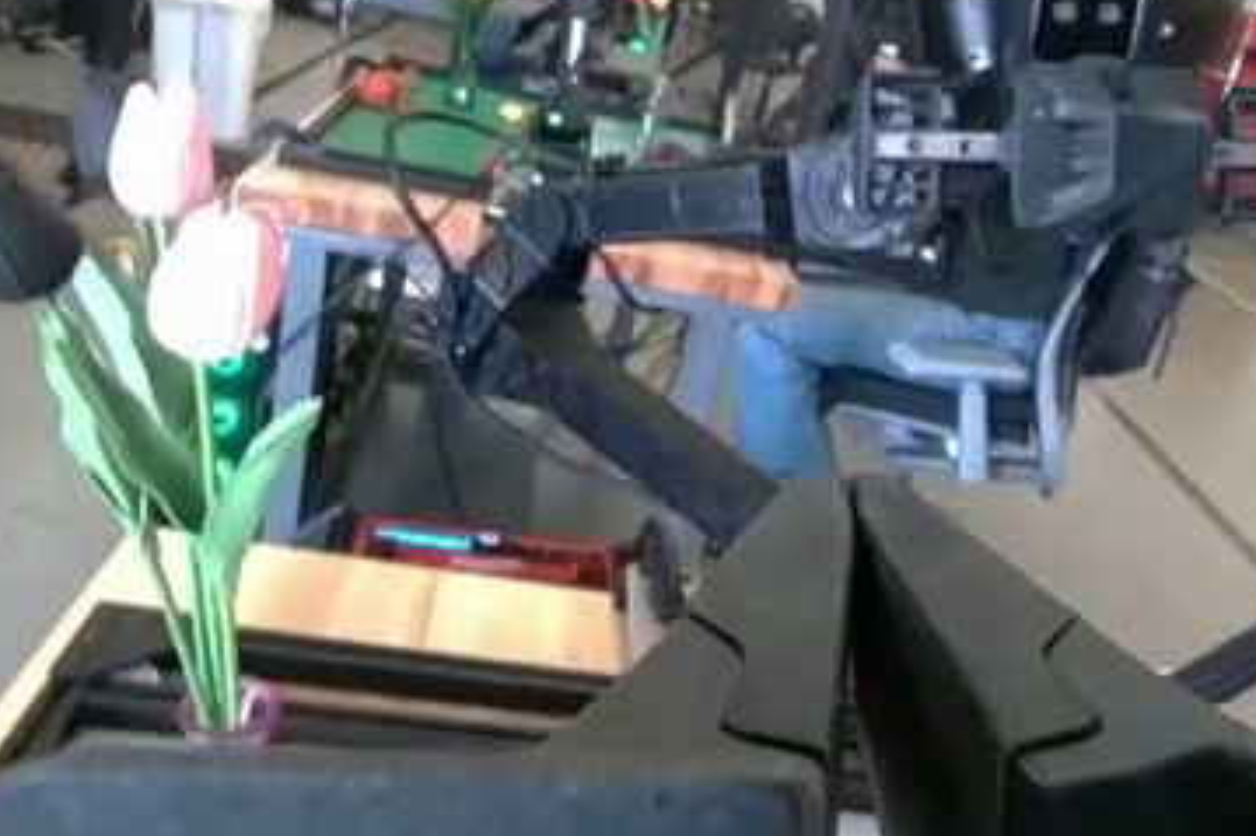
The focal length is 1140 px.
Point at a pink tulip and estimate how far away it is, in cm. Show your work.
Position in the image: (222, 271)
Edge pixels: (215, 204), (215, 362)
Size in pixels = 362 - 204 = 158 px
Physical size ≈ 4.4 cm
Depth = focal length × physical size / size in pixels = 1140 × 4.4 / 158 = 31.7 cm
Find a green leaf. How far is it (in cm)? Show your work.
Position in the image: (152, 459)
Edge pixels: (43, 337), (201, 515)
Size in pixels = √((201 - 43)² + (515 - 337)²) = 238 px
Physical size ≈ 7.1 cm
Depth = focal length × physical size / size in pixels = 1140 × 7.1 / 238 = 34.0 cm
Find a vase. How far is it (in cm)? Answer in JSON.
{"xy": [260, 697], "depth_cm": 45.2}
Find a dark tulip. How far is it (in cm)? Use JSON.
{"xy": [12, 236], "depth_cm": 32.5}
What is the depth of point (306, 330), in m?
1.561
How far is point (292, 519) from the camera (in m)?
1.644
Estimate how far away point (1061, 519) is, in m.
3.057
